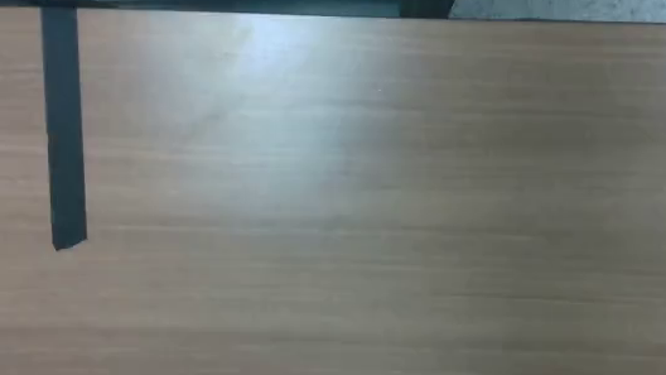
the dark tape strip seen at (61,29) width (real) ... 0.9 in
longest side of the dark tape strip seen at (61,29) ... 6.1 in
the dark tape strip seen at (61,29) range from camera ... 19.7 in
